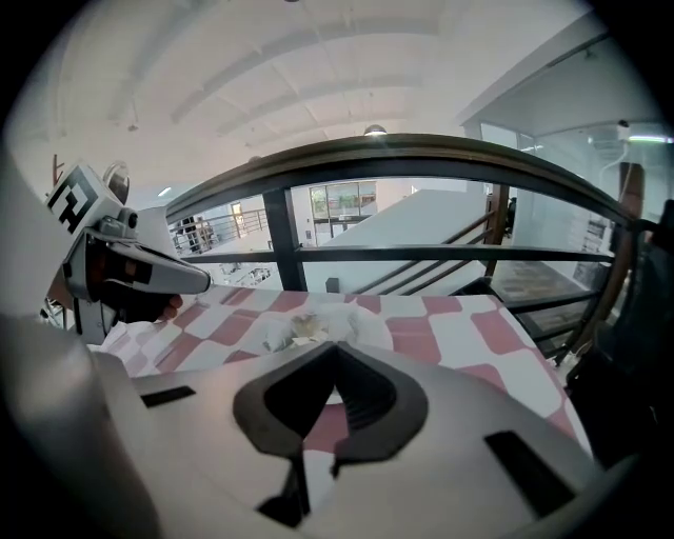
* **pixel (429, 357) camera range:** 15.9 cm.
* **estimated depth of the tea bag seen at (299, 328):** 20.5 cm.
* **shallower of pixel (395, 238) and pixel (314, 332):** Pixel (314, 332).
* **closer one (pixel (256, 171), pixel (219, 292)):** Pixel (256, 171).
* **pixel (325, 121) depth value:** 388.1 cm.
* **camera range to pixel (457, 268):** 163.8 cm.
